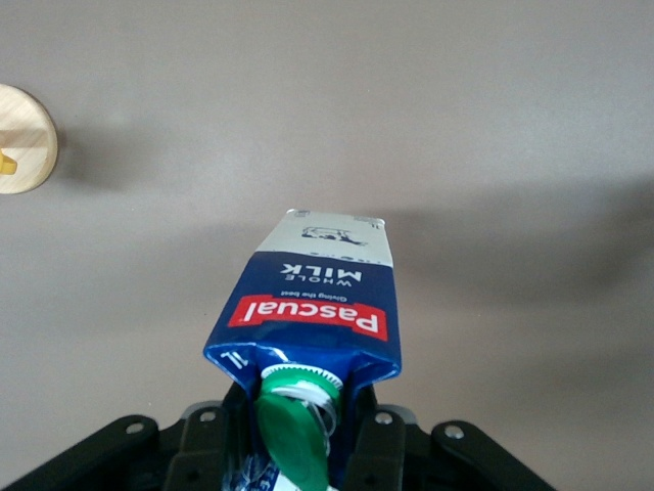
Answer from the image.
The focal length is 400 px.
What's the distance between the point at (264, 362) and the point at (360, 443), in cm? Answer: 4.4
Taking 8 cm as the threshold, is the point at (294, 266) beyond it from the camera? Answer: Yes
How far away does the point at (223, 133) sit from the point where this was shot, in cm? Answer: 48.2
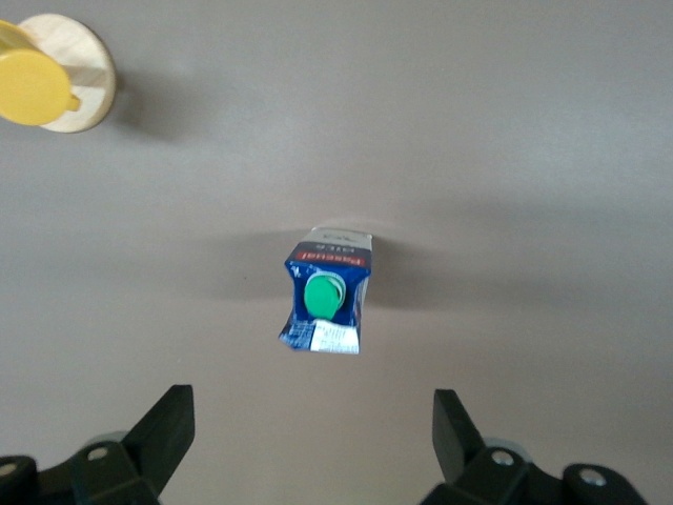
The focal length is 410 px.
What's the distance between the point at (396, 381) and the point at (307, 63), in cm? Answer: 41.8
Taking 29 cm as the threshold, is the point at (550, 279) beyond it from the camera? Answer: Yes
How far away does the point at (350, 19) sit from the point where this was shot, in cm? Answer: 46.0
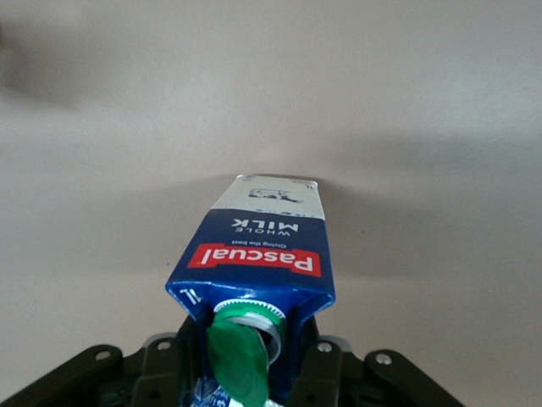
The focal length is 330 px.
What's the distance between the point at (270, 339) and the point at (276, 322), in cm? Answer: 0.7
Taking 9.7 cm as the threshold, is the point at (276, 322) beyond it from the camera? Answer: Yes
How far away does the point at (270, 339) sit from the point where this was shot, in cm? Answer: 12.9
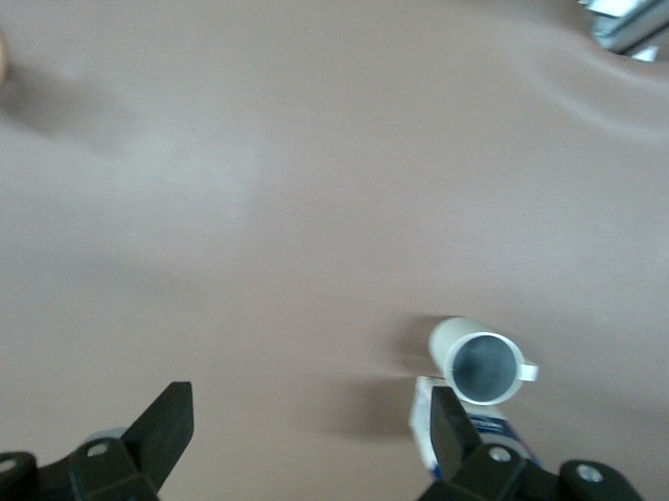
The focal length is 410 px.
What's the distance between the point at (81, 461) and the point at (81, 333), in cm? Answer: 53.3
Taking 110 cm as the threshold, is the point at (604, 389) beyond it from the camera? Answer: No
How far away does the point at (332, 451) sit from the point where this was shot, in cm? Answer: 55.2
